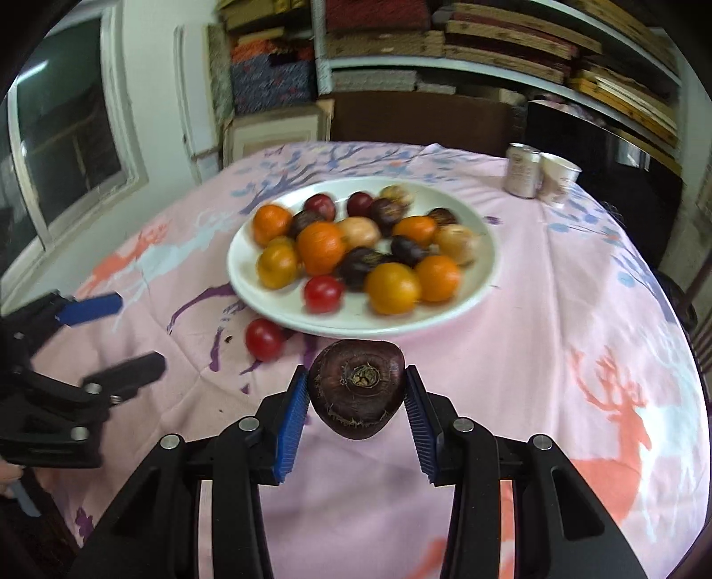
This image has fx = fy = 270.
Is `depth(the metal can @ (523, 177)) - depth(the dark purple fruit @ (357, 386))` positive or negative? positive
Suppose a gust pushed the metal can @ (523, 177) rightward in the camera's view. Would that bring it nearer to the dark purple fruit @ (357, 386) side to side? no
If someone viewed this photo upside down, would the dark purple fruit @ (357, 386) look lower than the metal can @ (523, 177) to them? no
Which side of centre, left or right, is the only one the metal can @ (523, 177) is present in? right
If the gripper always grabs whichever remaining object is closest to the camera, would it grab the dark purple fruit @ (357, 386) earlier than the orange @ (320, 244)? yes
